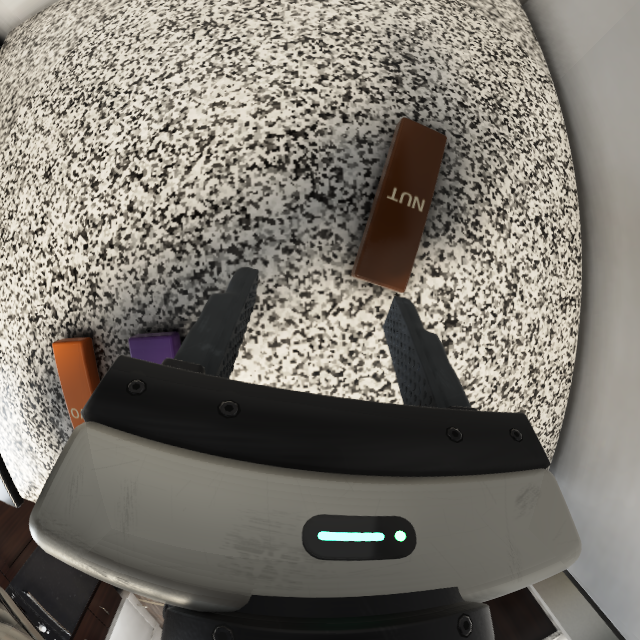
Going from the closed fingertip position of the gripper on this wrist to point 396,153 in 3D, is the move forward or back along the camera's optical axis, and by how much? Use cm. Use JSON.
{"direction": "forward", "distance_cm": 2.6}

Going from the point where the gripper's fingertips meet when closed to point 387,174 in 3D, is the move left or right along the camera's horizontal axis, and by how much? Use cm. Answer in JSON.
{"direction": "right", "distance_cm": 4.1}

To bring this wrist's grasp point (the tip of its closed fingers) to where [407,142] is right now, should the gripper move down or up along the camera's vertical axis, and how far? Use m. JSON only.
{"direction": "up", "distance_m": 0.108}

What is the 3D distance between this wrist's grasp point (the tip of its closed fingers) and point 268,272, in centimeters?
6.3

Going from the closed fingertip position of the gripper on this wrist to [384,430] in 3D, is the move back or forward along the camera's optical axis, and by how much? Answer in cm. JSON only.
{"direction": "back", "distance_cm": 9.1}

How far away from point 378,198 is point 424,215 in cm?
3.2

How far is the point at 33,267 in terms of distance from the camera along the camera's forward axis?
18.0 centimetres

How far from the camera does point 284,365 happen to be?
0.692ft

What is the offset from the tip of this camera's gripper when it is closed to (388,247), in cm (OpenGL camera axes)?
(4.1, 3.5, -3.5)

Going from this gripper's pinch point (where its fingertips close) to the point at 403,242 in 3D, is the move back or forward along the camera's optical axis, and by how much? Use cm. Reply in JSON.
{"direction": "forward", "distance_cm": 3.6}

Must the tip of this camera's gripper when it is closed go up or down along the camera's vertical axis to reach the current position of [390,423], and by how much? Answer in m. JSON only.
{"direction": "down", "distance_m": 0.033}

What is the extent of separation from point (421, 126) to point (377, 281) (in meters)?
0.115

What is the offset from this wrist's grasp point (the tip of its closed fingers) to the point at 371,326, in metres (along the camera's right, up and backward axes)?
(0.034, -0.015, -0.059)

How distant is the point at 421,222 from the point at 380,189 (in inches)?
1.34

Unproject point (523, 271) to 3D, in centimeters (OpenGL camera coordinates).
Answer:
(16.9, 4.0, -21.5)

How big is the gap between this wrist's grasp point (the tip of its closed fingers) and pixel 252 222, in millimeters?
83

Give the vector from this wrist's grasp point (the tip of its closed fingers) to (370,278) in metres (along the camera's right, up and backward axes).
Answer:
(0.030, 0.016, -0.038)

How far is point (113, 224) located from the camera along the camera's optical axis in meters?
0.184

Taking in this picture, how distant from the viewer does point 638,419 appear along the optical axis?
0.158m

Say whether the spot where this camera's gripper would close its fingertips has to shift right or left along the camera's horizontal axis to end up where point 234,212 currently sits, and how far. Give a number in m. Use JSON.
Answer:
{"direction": "left", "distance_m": 0.059}
